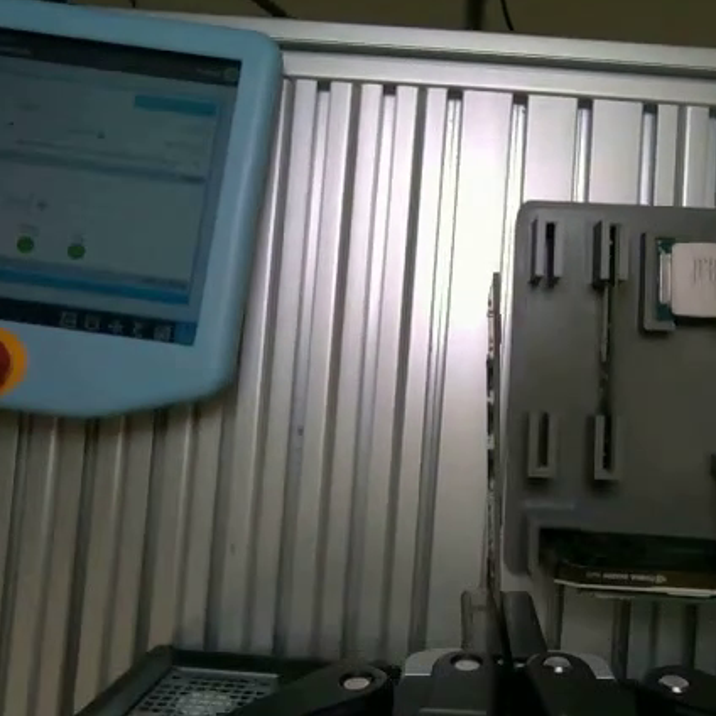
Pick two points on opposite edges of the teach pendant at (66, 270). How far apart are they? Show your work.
Actual size ≈ 22.8 cm
Edge pixels: (50, 412), (96, 9)
Size in the image = sqrt((96 - 50)^2 + (412 - 9)^2) = 406 px
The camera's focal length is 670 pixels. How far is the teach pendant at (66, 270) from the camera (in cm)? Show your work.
Depth = focal length * actual size / size in the image = 670 * 22.8 / 406 = 37.6 cm
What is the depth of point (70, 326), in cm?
36.0
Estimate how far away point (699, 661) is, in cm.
38.6
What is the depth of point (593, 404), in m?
0.382
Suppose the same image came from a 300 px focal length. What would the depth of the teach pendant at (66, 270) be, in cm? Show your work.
Depth = focal length * actual size / size in the image = 300 * 22.8 / 406 = 16.8 cm
